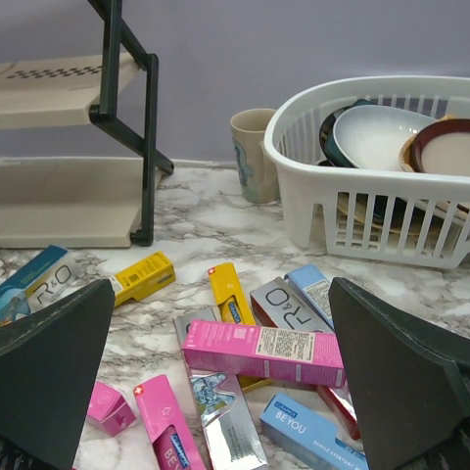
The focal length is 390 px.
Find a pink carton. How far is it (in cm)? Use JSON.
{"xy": [244, 350], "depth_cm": 37.2}
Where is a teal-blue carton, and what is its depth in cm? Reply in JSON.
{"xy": [296, 428], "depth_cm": 34.5}
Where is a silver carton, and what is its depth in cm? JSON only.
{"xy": [217, 396], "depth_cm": 37.4}
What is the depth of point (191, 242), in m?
0.616
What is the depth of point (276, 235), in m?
0.610
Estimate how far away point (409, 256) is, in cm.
51.0
